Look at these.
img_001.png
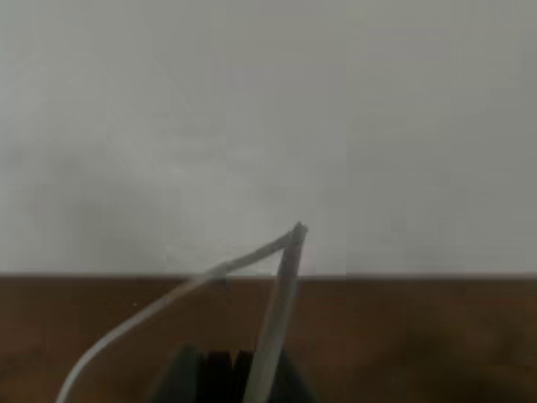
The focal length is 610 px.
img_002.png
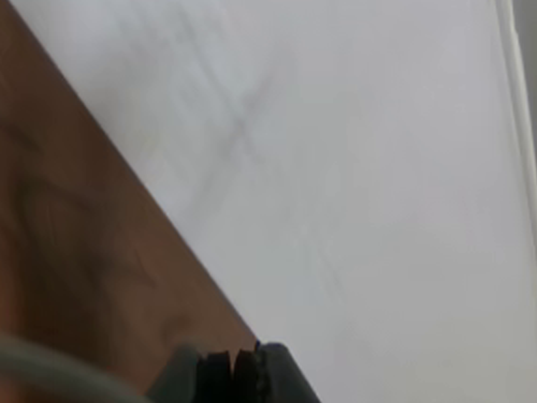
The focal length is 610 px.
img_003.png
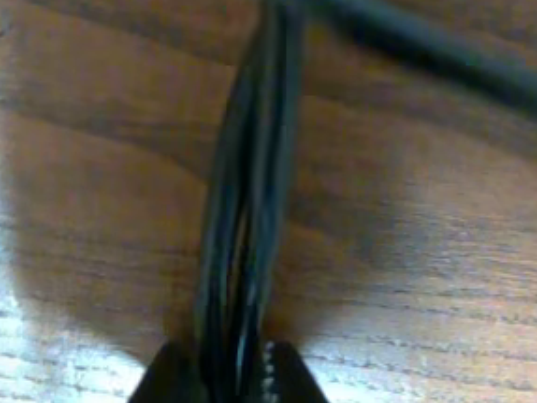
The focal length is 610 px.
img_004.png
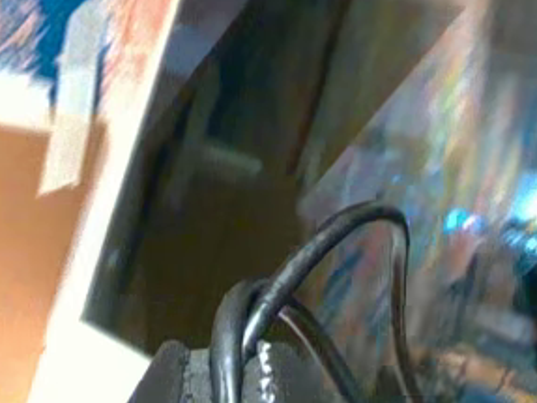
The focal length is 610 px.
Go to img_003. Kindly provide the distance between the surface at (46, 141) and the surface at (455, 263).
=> It's about 6.4 centimeters.
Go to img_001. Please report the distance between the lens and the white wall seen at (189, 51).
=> The camera is 39.9 centimeters from the white wall seen at (189, 51).
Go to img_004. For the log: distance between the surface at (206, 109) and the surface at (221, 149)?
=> Roughly 5.6 centimeters in a straight line.
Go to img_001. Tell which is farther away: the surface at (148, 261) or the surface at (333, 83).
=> I think the surface at (148, 261).
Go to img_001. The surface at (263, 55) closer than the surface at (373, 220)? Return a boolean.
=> True
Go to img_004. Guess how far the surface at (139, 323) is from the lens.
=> Approximately 71.9 centimeters.
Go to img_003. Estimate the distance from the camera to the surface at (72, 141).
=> Around 8.4 centimeters.
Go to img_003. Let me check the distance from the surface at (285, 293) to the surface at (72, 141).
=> Somewhere around 3.9 centimeters.
